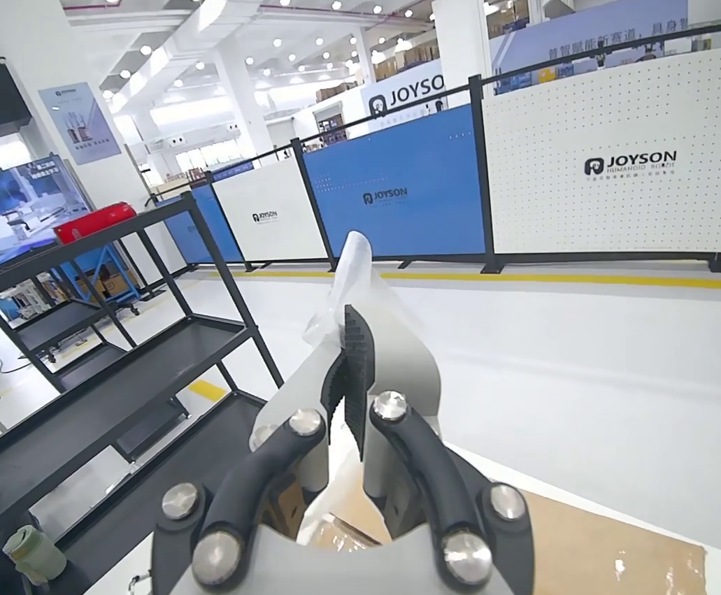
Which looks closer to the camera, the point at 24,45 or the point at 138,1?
the point at 24,45

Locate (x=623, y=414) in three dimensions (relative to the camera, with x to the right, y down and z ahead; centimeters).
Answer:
(93.5, 42.5, 116.6)

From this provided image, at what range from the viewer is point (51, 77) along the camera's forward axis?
9.463 ft

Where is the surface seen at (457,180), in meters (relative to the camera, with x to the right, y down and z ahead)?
(0.606, -0.730, 2.205)

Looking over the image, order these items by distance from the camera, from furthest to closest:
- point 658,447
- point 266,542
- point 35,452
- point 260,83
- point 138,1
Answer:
point 260,83
point 138,1
point 658,447
point 35,452
point 266,542

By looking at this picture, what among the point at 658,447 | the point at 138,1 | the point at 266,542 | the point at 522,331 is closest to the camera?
the point at 266,542

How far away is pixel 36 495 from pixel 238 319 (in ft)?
7.15

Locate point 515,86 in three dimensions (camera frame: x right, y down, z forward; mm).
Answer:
(857, -1170, 1898)

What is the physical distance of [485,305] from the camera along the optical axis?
200.5 centimetres

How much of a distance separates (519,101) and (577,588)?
2.17 meters

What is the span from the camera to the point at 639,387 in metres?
1.25

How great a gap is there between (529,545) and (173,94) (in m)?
6.55

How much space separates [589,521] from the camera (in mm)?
285

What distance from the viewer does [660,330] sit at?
1471 mm

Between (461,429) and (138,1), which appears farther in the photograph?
(138,1)

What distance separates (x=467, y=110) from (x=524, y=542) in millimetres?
2292

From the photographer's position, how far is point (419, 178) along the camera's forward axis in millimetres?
2311

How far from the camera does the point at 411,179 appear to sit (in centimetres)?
233.7

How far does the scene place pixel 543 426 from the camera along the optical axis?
120.9 centimetres

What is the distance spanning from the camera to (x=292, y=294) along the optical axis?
2874 millimetres

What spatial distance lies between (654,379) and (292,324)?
6.592 feet

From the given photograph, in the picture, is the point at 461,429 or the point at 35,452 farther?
the point at 461,429

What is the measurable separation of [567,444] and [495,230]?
1495mm
